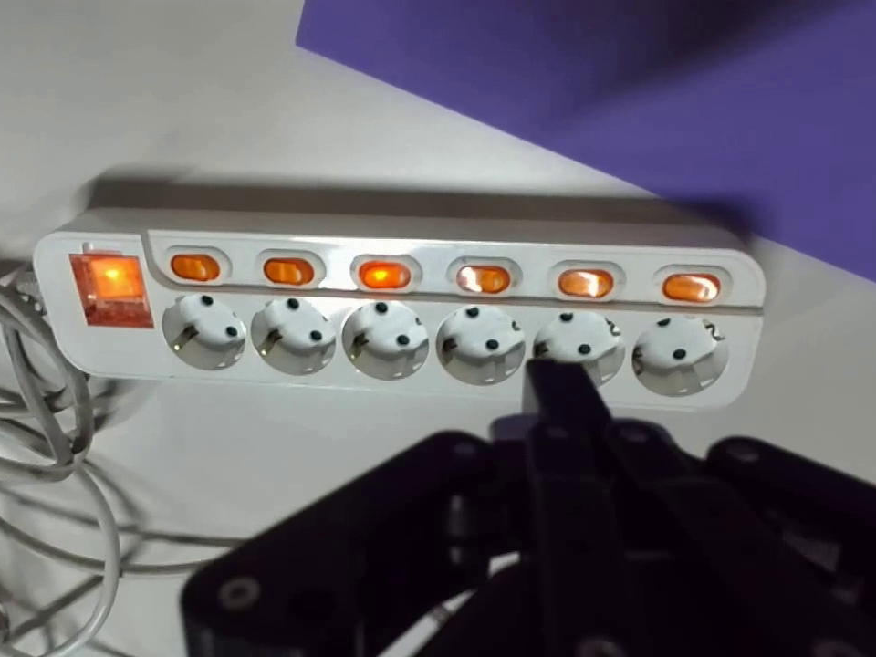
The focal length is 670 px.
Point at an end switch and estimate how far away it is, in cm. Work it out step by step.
Pixel: (195, 265)
Opposite edges: (171, 267), (219, 267)
Size in pixels = 219 − 171 = 48 px
Real size ≈ 2.1 cm
Distance from the camera = focal length × real size ÷ size in pixels = 670 × 2.1 ÷ 48 = 29.3 cm
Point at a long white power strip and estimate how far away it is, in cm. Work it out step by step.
Pixel: (435, 382)
Opposite edges: (35, 278), (763, 309)
Size in pixels = √((763 − 35)² + (309 − 278)²) = 729 px
Real size ≈ 31.1 cm
Distance from the camera = focal length × real size ÷ size in pixels = 670 × 31.1 ÷ 729 = 28.6 cm
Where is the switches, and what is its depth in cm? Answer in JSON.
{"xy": [482, 279], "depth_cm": 28.3}
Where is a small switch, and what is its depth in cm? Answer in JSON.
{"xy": [288, 271], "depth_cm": 28.3}
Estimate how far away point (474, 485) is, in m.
0.12
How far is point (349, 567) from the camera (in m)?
0.09
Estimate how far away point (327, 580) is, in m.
0.09
